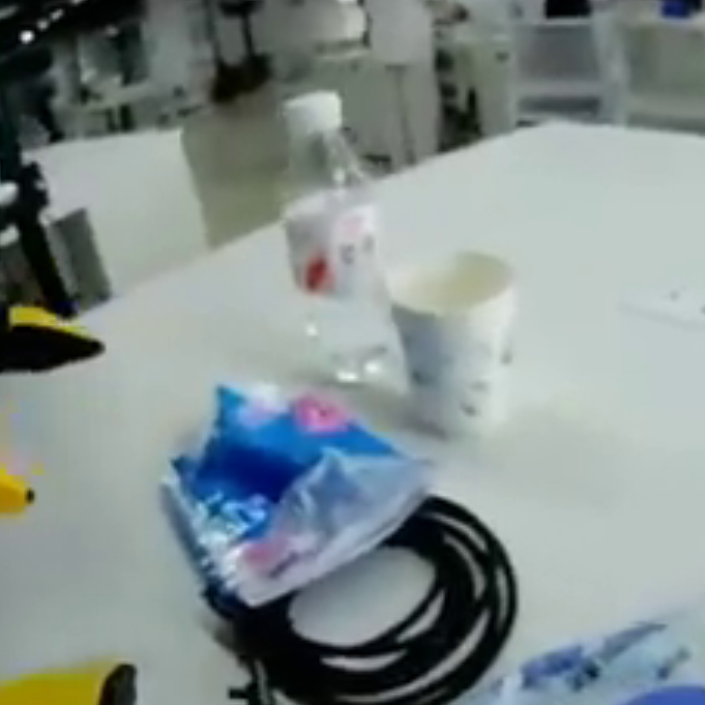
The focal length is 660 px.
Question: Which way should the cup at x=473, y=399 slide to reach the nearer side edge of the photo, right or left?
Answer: Right

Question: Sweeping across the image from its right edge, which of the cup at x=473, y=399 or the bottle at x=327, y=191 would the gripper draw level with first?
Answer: The cup

